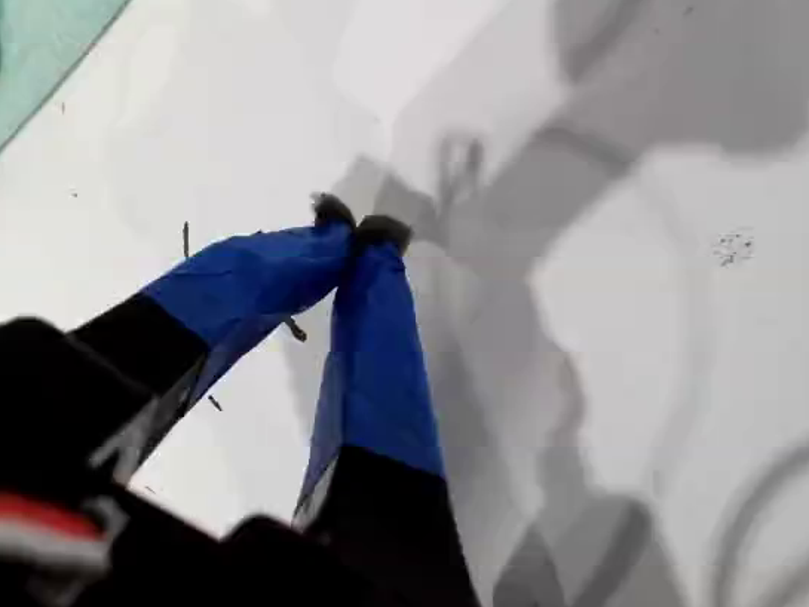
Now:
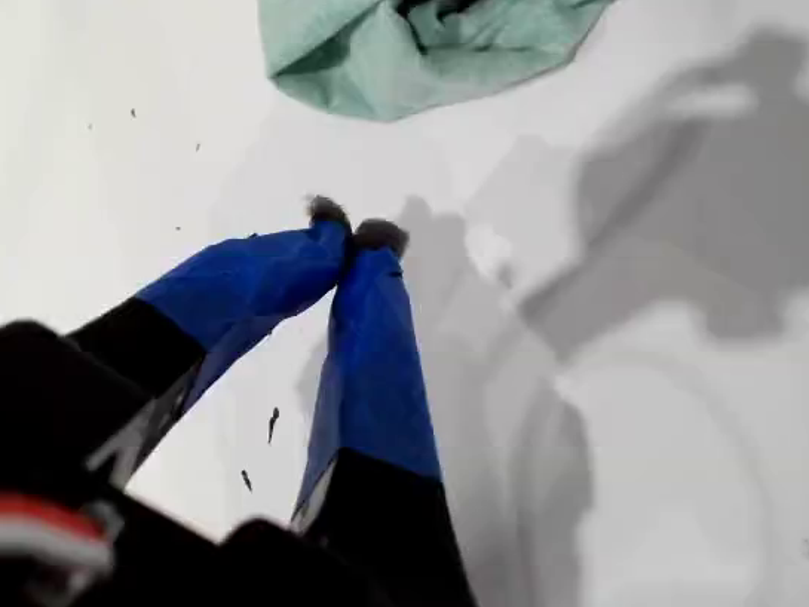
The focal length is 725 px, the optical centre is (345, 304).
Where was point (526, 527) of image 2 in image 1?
[454, 329]
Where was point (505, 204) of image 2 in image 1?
[323, 14]
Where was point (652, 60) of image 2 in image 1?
out of view
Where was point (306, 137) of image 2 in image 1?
[137, 40]
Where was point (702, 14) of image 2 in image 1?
out of view
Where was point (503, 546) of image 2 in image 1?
[442, 357]
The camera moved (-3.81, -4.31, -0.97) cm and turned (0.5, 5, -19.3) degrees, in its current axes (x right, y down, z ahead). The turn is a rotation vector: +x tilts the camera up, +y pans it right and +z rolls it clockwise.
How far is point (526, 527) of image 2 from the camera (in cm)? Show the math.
Match in image 1: (454, 329)
Lens distortion: small
Without the rotation = (454, 329) rotated by (-0.5, -5, 19.3) degrees = (376, 359)
Disparity in y = 359 − 527 = -168 px
Pixels from centre = 359 − 304 = 55 px
Depth = (focal length × move down − pixels from centre × move ahead) / disparity = (725 × (-4.31) − 55 × (-0.97)) / (-168) = (-3124.75 − (-53.35)) / (-168) = -3071.4 / (-168) = 18.3 cm
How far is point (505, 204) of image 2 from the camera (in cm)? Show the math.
Match in image 1: (323, 14)
Lens distortion: small
Without the rotation = (323, 14) rotated by (-0.5, -5, 19.3) degrees = (357, 19)
Disparity in y = 19 − 204 = -185 px
Pixels from centre = 19 − 304 = -285 px
Depth = (focal length × move down − pixels from centre × move ahead) / disparity = (725 × (-4.31) − (-285) × (-0.97)) / (-185) = (-3124.75 − 276.45) / (-185) = -3401.2 / (-185) = 18.4 cm
